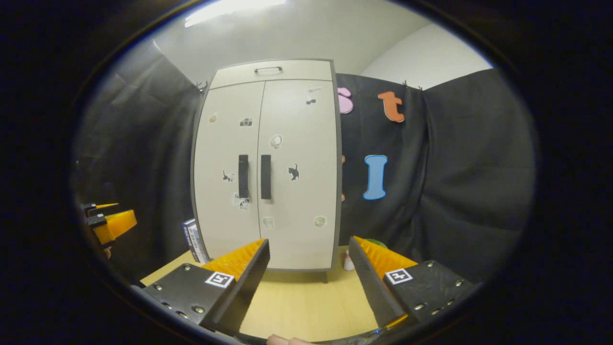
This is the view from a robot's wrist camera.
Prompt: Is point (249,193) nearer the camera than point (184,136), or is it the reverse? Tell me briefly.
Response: Looking at point (249,193) and point (184,136), the camera sits closer to point (249,193).

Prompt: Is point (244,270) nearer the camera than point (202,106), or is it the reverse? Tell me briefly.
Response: Looking at point (244,270) and point (202,106), the camera sits closer to point (244,270).

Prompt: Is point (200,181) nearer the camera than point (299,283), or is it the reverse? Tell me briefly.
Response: Looking at point (200,181) and point (299,283), the camera sits closer to point (200,181).

